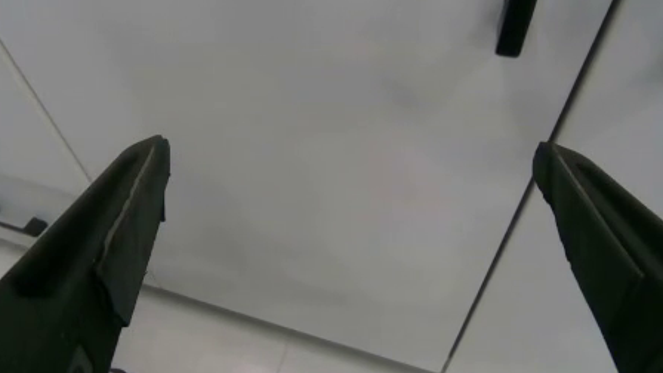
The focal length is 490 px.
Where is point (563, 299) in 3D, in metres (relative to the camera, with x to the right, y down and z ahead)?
(0.176, 0.086, 0.375)

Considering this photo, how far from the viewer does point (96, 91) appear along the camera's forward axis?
1.249ft

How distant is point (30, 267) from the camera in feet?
0.251

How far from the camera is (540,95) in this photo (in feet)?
0.824

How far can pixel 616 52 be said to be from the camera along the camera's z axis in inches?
8.81

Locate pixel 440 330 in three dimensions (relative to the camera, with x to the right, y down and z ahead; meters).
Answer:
(0.105, 0.139, 0.476)

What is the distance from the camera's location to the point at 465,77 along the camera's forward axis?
0.257 m

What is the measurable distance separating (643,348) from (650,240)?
19mm

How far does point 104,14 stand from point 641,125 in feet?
1.068

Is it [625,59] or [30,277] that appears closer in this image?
[30,277]

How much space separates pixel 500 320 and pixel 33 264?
1.351 ft

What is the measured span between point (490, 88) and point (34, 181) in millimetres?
529

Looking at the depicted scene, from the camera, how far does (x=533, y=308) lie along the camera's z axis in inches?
15.60

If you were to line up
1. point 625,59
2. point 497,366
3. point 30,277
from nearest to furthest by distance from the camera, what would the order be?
point 30,277, point 625,59, point 497,366

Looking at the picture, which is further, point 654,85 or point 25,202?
point 25,202

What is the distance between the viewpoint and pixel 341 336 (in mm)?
566

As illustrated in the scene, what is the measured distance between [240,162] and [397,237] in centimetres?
13.8

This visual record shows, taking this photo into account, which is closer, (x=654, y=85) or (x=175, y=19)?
(x=654, y=85)

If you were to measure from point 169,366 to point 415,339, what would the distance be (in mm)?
345

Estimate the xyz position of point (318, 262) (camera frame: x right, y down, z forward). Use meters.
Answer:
(-0.012, 0.070, 0.452)

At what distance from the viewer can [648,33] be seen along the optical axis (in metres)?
0.213

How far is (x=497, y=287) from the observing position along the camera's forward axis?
1.279ft

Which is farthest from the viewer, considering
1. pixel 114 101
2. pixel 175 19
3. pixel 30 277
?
pixel 114 101
